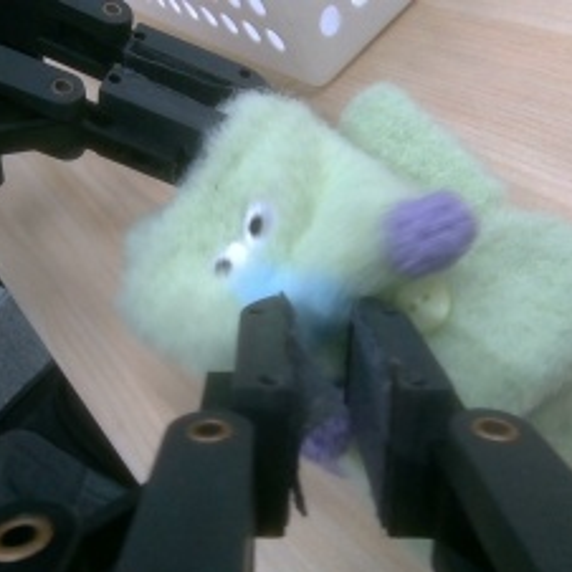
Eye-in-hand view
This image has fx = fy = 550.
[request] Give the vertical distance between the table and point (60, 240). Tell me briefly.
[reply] Measured up from the table, point (60, 240) is at 0.0 cm.
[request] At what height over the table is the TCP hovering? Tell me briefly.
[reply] To bring its tips level with the table, the hand must descend 4.0 cm.
